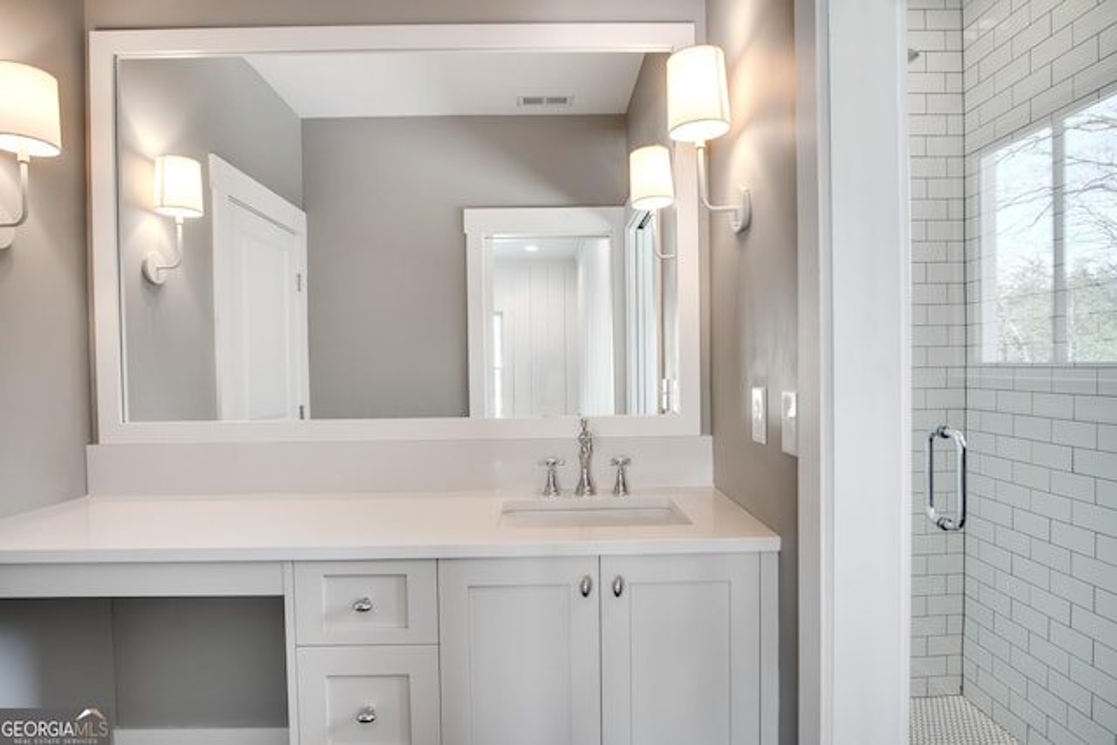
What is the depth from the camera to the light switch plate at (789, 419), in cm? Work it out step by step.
Edge pixels: (788, 390), (789, 455)
Real span across the view: about 13.2 cm
Span in pixels = sqrt((789 - 788)^2 + (455 - 390)^2) = 65 px
Focal length: about 610 px
Depth = focal length * real span / span in pixels = 610 * 13.2 / 65 = 123.9 cm
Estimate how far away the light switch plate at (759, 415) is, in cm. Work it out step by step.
Edge pixels: (758, 386), (759, 444)
Real span across the view: about 13.5 cm
Span in pixels = sqrt((759 - 758)^2 + (444 - 386)^2) = 58 px
Depth = focal length * real span / span in pixels = 610 * 13.5 / 58 = 142.0 cm
